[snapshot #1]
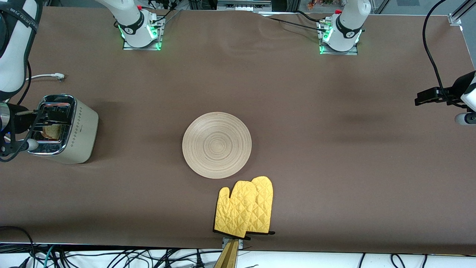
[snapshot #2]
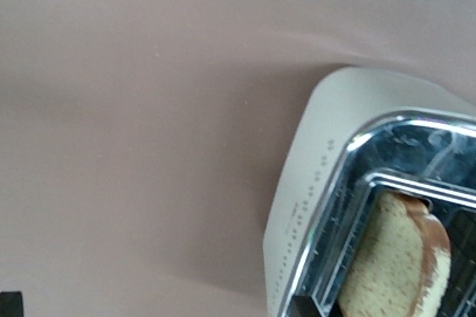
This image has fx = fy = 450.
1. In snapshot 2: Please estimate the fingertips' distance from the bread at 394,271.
8.0 in
